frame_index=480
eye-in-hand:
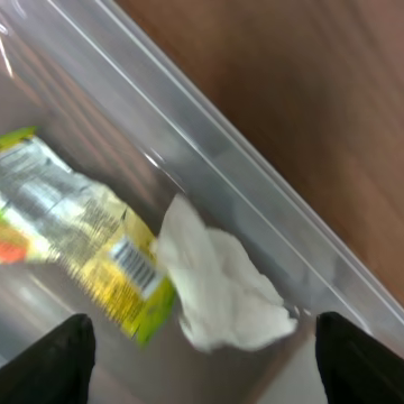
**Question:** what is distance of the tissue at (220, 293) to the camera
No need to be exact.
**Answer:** 0.21 m.

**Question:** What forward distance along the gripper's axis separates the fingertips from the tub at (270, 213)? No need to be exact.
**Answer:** 0.08 m.

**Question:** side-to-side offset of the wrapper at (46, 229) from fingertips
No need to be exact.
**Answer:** Left: 0.08 m.

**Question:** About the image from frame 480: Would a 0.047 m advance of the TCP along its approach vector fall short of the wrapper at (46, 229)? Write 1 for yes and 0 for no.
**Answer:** 1

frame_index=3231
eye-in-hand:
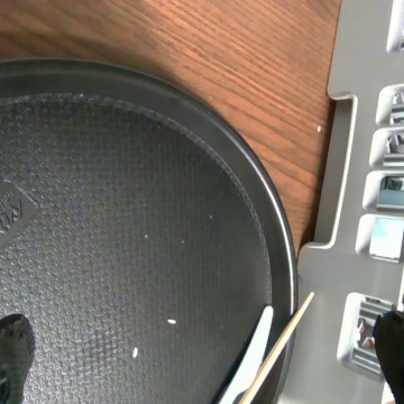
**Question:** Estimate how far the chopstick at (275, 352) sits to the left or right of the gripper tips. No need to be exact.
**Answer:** Right: 0.06 m.

